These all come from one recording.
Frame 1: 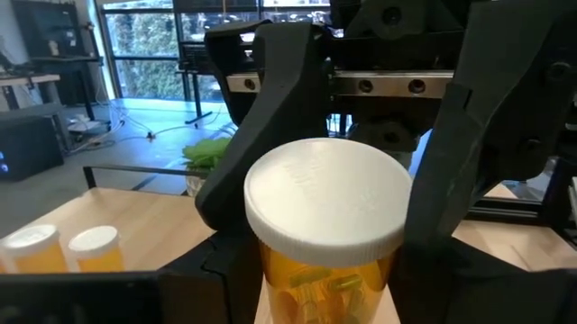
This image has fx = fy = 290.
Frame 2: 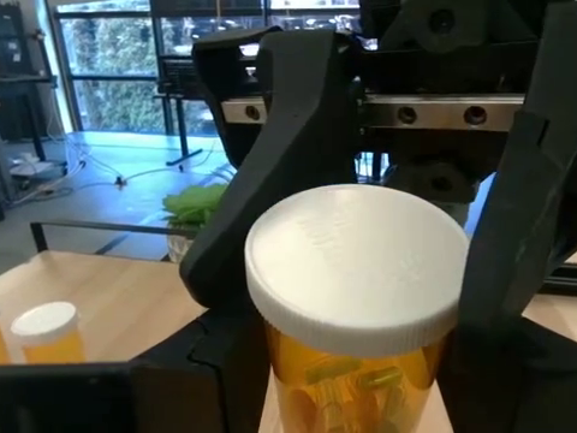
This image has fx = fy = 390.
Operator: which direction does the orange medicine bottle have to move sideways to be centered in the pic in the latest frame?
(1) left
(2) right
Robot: 2
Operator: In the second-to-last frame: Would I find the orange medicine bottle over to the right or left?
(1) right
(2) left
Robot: 2
